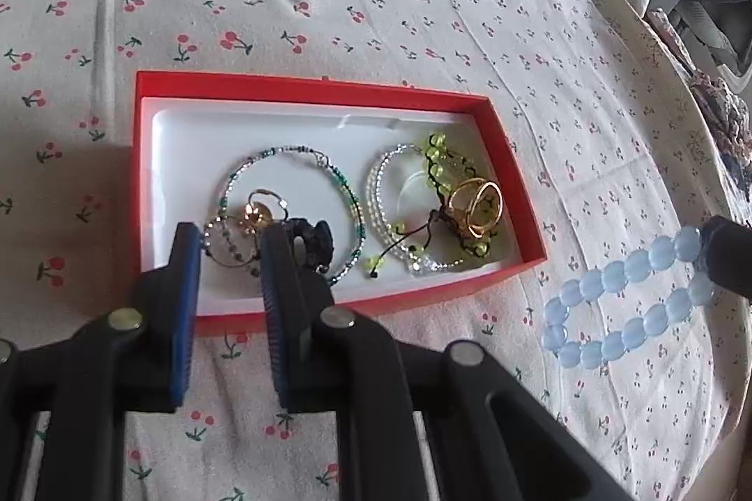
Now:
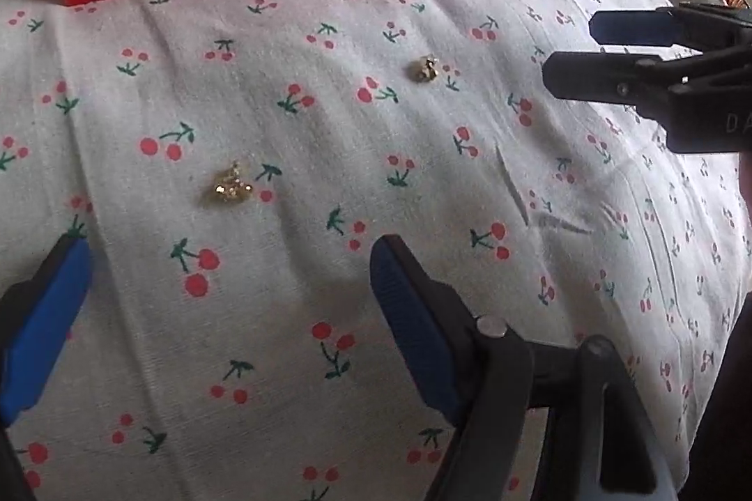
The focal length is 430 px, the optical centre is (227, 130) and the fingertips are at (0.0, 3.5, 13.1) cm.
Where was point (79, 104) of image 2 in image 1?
[151, 474]
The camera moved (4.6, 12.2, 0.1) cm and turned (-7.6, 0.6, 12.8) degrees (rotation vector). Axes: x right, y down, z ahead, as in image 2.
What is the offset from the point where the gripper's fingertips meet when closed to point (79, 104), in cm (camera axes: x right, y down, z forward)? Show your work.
In image 1: (151, 474)
Lens distortion: too large to triangulate
Depth by eye ≈ 13.7 cm
Right of the camera ≈ -4.9 cm
Down from the camera ≈ -0.9 cm
From the fingertips = (right, down, depth) − fingertips = (-4.9, -0.9, 13.7) − (0.0, 3.5, 13.1) = (-4.9, -4.4, 0.6) cm
Between the fingers? no
